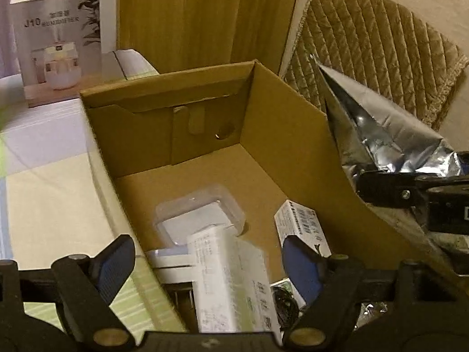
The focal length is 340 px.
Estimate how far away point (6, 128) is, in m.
0.44
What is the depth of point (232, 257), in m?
0.22
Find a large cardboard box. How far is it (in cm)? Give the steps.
Position in the image: (172, 134)
Endpoints: (239, 63), (263, 249)
Apparent span = √((263 - 239)² + (249 - 63)²) = 188 px
Physical span ≈ 21.0 cm
Depth = focal length · physical span / apparent span = 340 · 21.0 / 188 = 38.0 cm
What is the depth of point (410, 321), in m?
0.06
